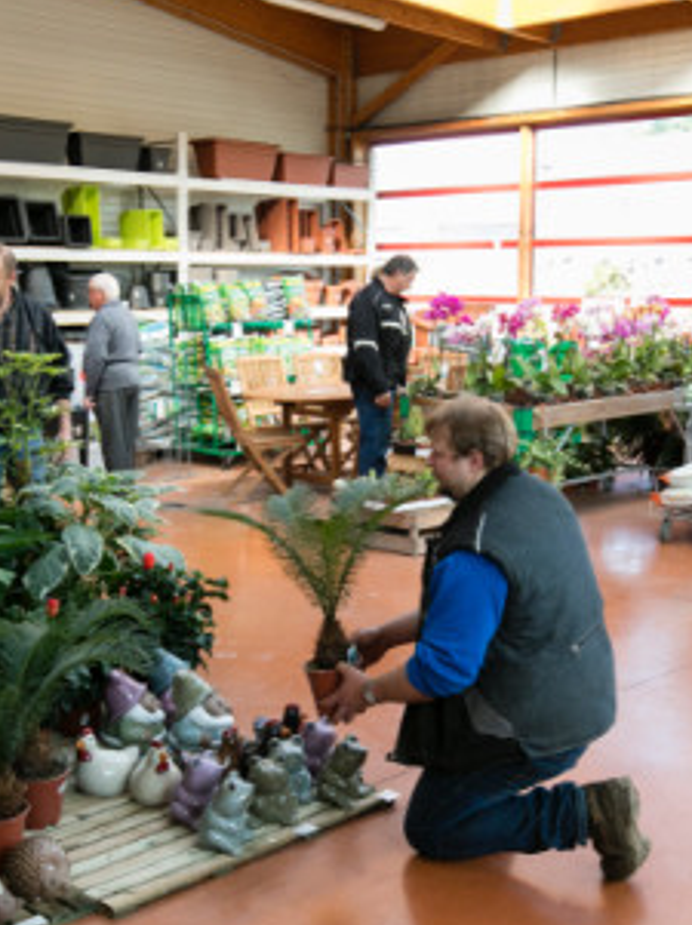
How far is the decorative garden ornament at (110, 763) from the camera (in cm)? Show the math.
Endpoints: (91, 731), (91, 797)
Actual span ≈ 19.4 cm
Span in the image = 797 − 731 = 66 px
Focal length ≈ 1260 px
Depth = focal length × actual span / span in the image = 1260 × 19.4 / 66 = 370.4 cm
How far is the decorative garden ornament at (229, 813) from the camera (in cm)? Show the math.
Endpoints: (239, 773), (213, 852)
Actual span ≈ 22.4 cm
Span in the image = √((239 − 213)² + (852 − 773)²) = 83 px
Depth = focal length × actual span / span in the image = 1260 × 22.4 / 83 = 340.0 cm
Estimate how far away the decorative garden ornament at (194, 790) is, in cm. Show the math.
Endpoints: (213, 751), (176, 822)
Actual span ≈ 22.2 cm
Span in the image = √((213 − 176)² + (822 − 751)²) = 80 px
Depth = focal length × actual span / span in the image = 1260 × 22.2 / 80 = 349.6 cm
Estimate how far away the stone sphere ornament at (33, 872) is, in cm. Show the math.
Endpoints: (37, 833), (37, 902)
Actual span ≈ 17.1 cm
Span in the image = 902 − 833 = 69 px
Depth = focal length × actual span / span in the image = 1260 × 17.1 / 69 = 312.3 cm
